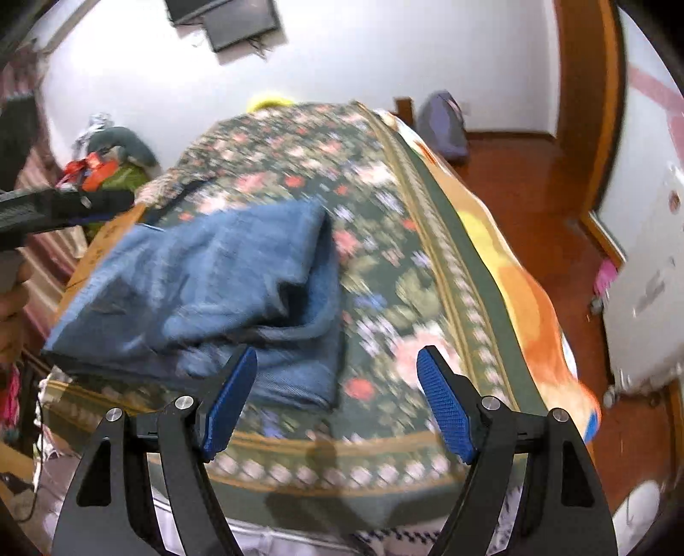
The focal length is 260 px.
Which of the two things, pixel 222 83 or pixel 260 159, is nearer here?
pixel 260 159

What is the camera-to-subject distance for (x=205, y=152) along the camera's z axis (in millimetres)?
686

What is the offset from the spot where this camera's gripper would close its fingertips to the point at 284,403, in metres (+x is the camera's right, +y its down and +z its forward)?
(-0.036, 0.048, 0.042)

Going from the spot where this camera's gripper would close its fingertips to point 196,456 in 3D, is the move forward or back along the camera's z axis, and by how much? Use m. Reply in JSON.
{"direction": "back", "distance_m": 0.077}

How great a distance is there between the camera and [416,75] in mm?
1179

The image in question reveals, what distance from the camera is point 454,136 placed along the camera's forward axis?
1.21m

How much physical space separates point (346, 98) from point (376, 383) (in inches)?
64.29

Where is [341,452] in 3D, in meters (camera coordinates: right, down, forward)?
(0.005, 0.111, 0.149)

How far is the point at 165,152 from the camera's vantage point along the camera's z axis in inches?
54.66

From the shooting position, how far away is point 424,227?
286mm

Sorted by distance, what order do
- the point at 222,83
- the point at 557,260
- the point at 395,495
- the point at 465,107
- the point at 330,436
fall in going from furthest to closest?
the point at 465,107 > the point at 222,83 > the point at 557,260 > the point at 330,436 > the point at 395,495

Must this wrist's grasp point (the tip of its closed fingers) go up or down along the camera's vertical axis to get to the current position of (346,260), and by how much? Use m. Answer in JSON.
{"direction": "up", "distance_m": 0.061}

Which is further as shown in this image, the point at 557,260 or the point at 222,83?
the point at 222,83

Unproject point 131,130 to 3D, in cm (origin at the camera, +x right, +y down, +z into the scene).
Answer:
(-141.0, -106.7, 119.0)

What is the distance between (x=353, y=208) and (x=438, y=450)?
28.8 centimetres

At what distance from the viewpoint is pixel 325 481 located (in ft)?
0.43

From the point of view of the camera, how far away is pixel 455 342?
194 millimetres

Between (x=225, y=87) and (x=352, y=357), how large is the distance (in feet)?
5.54

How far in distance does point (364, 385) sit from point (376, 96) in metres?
1.66

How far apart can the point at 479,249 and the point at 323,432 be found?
9.62 inches

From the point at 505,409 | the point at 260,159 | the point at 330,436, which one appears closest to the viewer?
the point at 505,409

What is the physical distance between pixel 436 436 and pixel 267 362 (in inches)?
5.05

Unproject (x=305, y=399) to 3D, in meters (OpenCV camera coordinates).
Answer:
(-0.020, 0.079, 0.168)

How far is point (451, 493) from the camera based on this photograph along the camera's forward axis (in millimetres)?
115

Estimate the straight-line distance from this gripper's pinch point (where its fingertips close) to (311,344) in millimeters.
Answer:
58

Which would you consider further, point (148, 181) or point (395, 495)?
point (148, 181)

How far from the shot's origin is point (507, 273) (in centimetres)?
23.6
